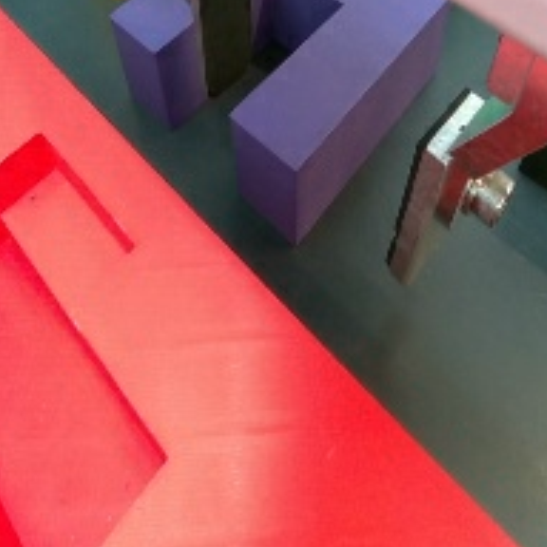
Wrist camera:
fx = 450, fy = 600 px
**Question:** Camera-to-pixel x=451, y=309 range in cm? No need to be exact. Just the number.
**Answer:** 15

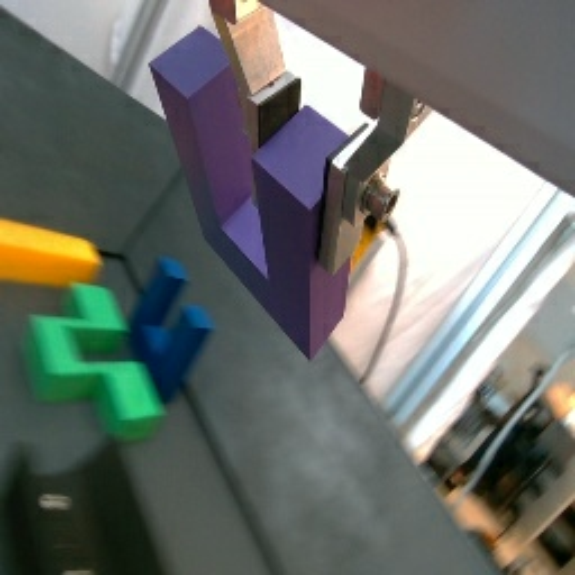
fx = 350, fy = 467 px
**Question:** Camera-to-pixel x=457, y=266 range in cm? No need to be exact. Just the number.
**Answer:** 57

